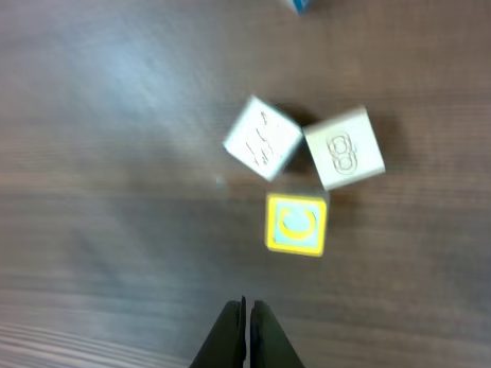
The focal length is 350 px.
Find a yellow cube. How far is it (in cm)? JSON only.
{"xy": [296, 212], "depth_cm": 17.5}
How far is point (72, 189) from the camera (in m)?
0.249
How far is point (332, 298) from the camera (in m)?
0.211
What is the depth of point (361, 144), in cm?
16.1
